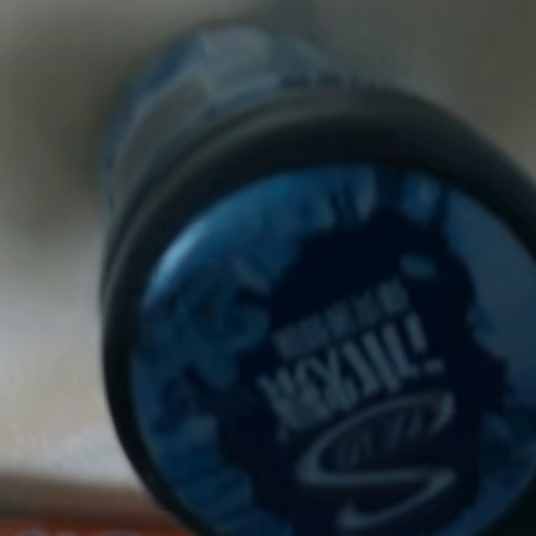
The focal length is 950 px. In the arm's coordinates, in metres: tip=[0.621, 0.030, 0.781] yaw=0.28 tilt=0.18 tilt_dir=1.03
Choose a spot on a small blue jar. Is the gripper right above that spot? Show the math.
Small blue jar: pixel (355, 357)
Spot straight below the gripper: (194, 282)
Offset right in the picture ~ 0.005 m
Offset up in the picture ~ 0.025 m (measured in the arm's xy plane; from this camera angle, the point appears below the landing spot)
Picture right, in the arm's axes = (cos(yaw), sin(yaw)) = (cos(0.28), sin(0.28)) = (0.961, 0.276)
Picture up, in the arm's axes = (-sin(yaw), cos(yaw)) = (-0.276, 0.961)
Move = offset right * picture right + offset up * picture up = 0.005 * (0.961, 0.276) + 0.025 * (-0.276, 0.961) = (-0.002, 0.025) m
Goal = tip + move = (0.621, 0.030) + (-0.002, 0.025) = (0.619, 0.055) m
Distance to move = sqrt((-0.002)**2 + 0.025**2) = 0.025 m
Lined up (within 0.02 m)? 0.025 >= 0.02, so no
